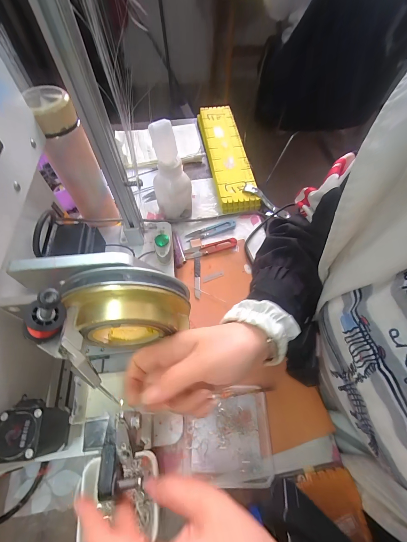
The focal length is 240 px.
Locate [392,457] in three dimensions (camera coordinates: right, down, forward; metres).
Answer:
(0.156, 0.154, 0.201)

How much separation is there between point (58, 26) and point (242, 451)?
0.463 metres

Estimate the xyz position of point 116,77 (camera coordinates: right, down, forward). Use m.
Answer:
(-0.096, -0.214, 0.268)

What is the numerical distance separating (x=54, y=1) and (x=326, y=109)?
4.079 feet

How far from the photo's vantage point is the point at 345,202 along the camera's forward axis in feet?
0.663

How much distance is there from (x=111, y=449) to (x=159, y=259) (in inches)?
10.25

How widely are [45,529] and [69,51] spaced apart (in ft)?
1.597

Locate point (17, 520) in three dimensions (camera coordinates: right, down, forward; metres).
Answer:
(-0.212, 0.285, 0.277)

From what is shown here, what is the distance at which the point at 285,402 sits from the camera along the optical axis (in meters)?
0.326

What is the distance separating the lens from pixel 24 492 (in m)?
0.282

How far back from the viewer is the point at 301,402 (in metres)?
0.325

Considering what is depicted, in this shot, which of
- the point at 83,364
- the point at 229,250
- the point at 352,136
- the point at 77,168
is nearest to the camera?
the point at 83,364

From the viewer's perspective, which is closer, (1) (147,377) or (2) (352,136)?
(1) (147,377)

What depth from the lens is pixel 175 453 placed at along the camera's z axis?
301 millimetres

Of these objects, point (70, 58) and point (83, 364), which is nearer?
point (83, 364)

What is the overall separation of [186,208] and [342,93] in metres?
1.069

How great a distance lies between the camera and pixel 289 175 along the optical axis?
1.528 m

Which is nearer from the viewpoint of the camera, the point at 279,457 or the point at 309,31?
the point at 279,457

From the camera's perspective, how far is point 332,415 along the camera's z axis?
332 mm

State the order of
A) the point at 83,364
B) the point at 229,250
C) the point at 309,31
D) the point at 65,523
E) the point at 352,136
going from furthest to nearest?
the point at 352,136, the point at 309,31, the point at 229,250, the point at 65,523, the point at 83,364

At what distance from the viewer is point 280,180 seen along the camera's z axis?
59.89 inches

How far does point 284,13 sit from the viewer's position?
3.522 feet

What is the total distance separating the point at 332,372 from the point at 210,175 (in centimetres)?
45.6
